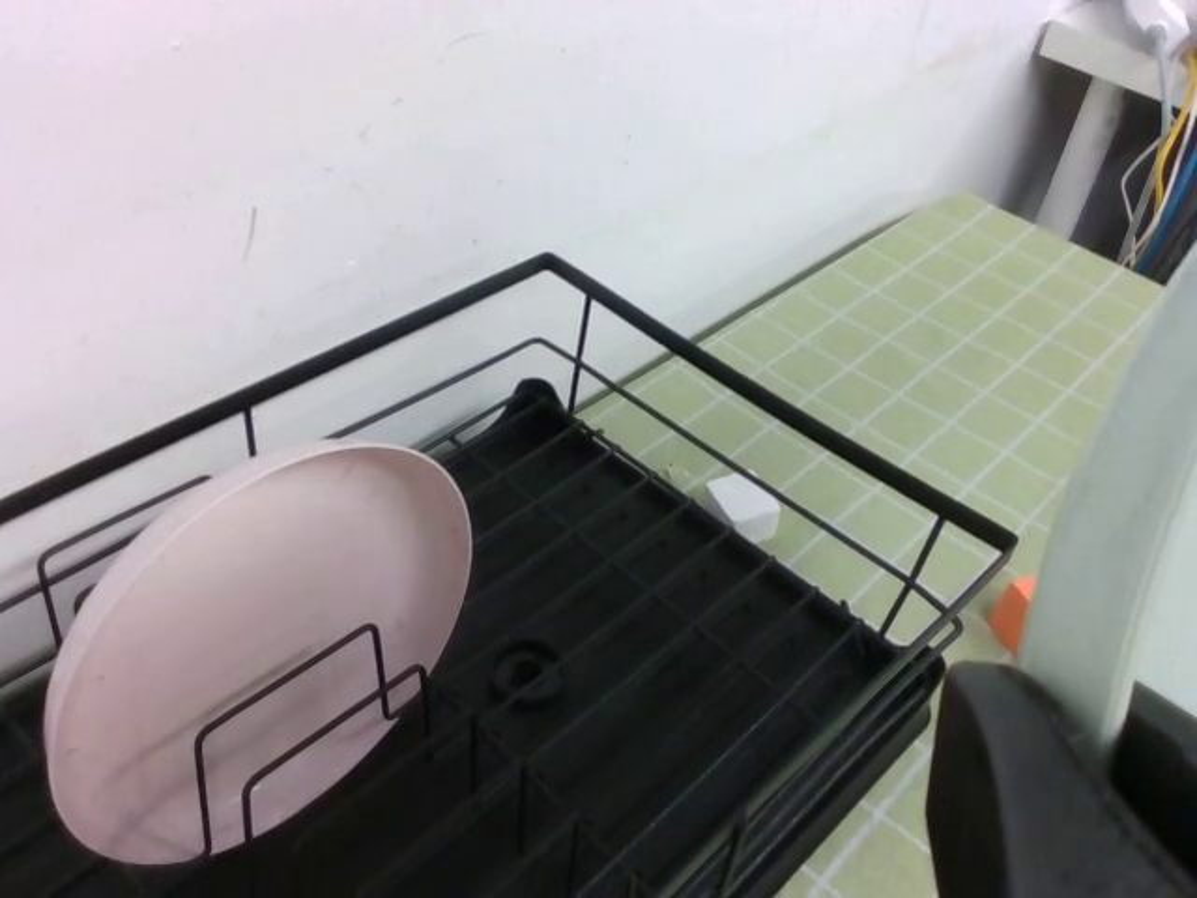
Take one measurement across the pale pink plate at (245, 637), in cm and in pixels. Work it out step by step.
Real size ≈ 18.9 cm
Opposite edges: (64, 822), (440, 468)
Size in the image = √((440 - 64)² + (822 - 468)²) = 516 px
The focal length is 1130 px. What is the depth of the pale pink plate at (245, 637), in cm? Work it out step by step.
Distance = focal length × real size / size in the image = 1130 × 18.9 / 516 = 41.4 cm
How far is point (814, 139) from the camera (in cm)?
83.7
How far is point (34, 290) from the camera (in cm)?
46.8
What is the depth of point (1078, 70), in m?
1.117
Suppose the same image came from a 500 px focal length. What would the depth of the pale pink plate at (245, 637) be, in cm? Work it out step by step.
Distance = focal length × real size / size in the image = 500 × 18.9 / 516 = 18.3 cm
